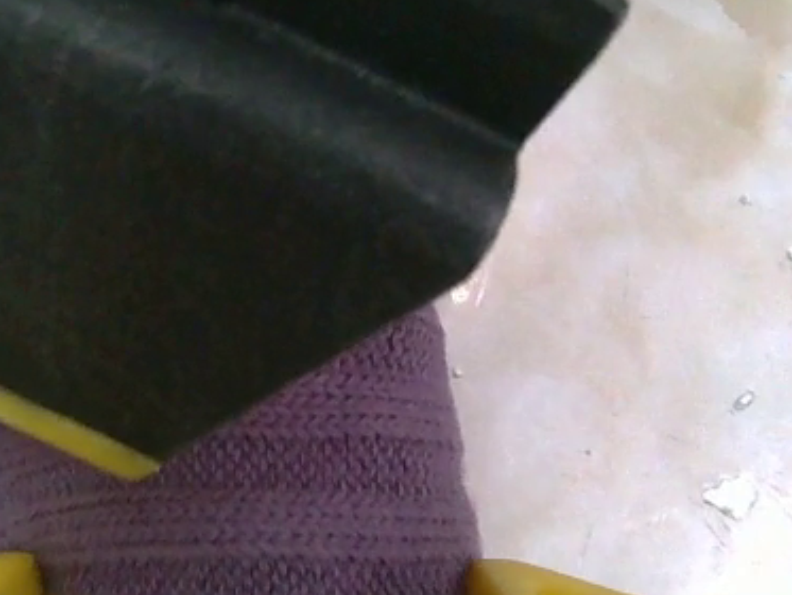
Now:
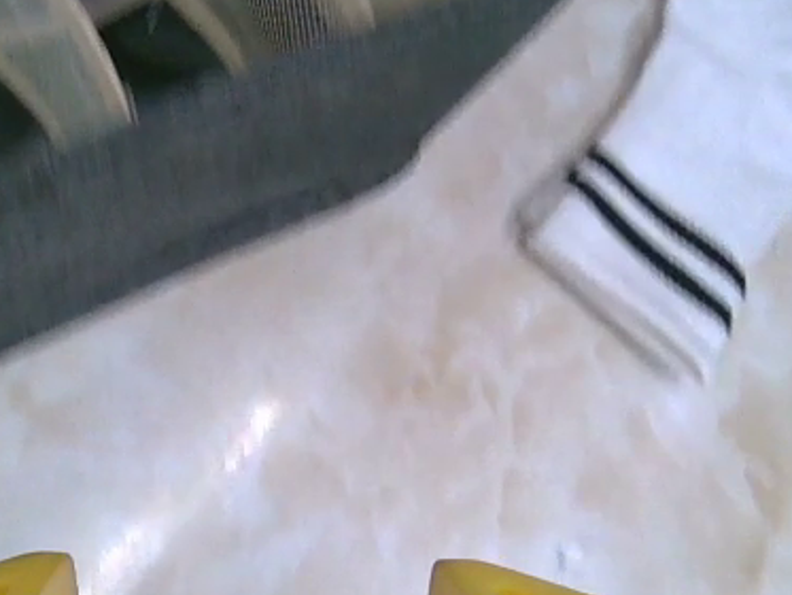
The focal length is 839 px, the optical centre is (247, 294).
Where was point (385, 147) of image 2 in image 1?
out of view
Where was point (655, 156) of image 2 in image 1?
out of view
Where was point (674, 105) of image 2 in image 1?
out of view
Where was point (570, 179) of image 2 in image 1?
out of view
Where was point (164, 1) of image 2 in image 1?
out of view
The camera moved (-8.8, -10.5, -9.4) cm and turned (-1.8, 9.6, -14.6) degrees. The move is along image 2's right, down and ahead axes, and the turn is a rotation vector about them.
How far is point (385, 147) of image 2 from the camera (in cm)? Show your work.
Same point in image 1: out of view, so can't triangulate
Estimated depth ≈ 22.8 cm
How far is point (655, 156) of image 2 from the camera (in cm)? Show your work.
Same point in image 1: out of view, so can't triangulate
Estimated depth ≈ 30.8 cm
